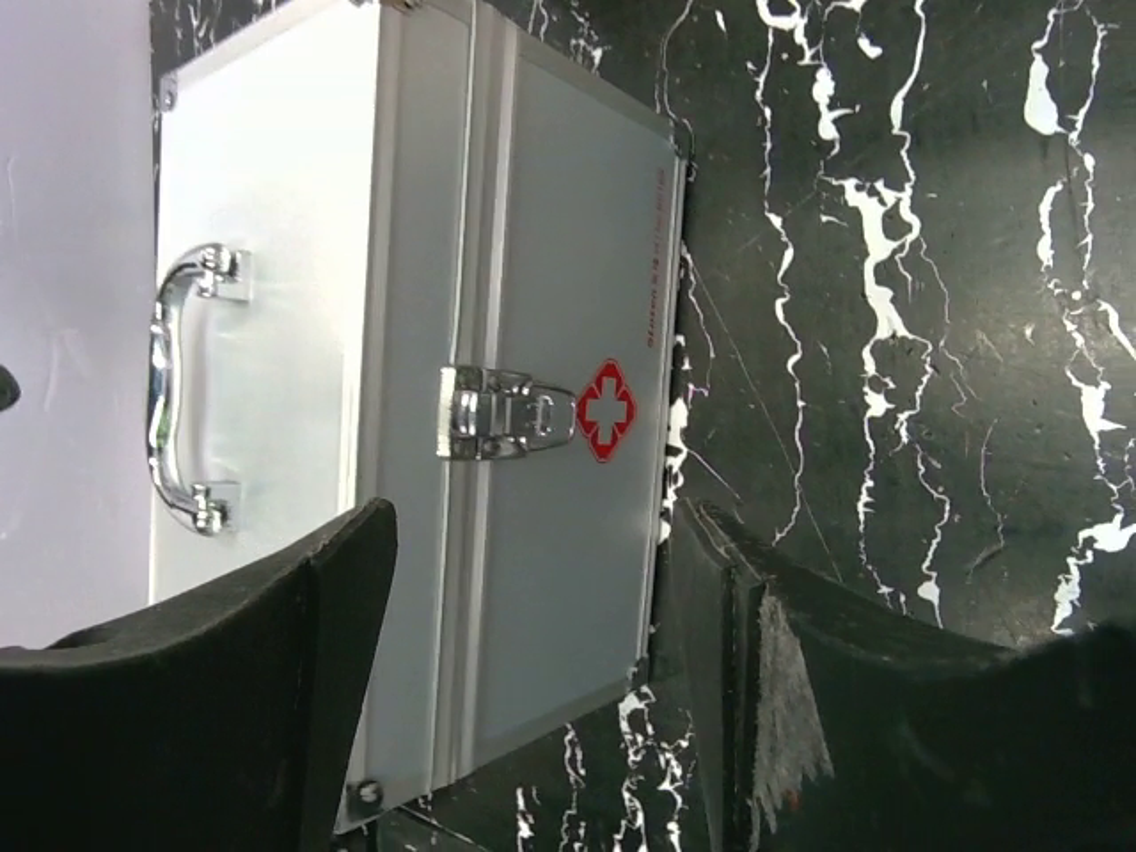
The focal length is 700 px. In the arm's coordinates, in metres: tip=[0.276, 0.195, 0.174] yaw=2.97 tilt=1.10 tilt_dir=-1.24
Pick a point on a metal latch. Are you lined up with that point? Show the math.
Metal latch: at (494, 412)
Spot straight below the gripper: (823, 482)
Offset right in the image: about -0.057 m
Offset up in the image: about 0.025 m
Image right, in the arm's axes = (cos(yaw), sin(yaw)) = (cos(2.97), sin(2.97)) = (-0.985, 0.171)
Image up, in the arm's axes = (-sin(yaw), cos(yaw)) = (-0.171, -0.985)
Move = offset right * image right + offset up * image up = -0.057 * (-0.985, 0.171) + 0.025 * (-0.171, -0.985) = (0.052, -0.034) m
Goal = tip + move = (0.276, 0.195) + (0.052, -0.034) = (0.328, 0.161) m
Distance to move = sqrt(0.052^2 + (-0.034)^2) = 0.062 m
Lined up (within 0.02 m)? 0.062 >= 0.02, so no
